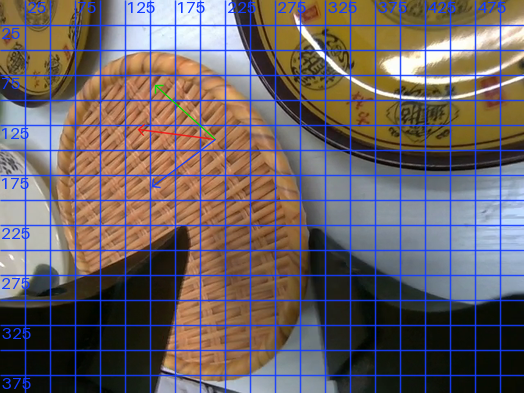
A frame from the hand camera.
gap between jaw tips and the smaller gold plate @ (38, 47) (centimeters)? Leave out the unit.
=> 20.2
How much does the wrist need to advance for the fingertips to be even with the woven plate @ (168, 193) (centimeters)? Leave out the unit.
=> 3.4
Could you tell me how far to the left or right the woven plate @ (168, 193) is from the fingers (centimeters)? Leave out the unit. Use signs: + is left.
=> 4.6
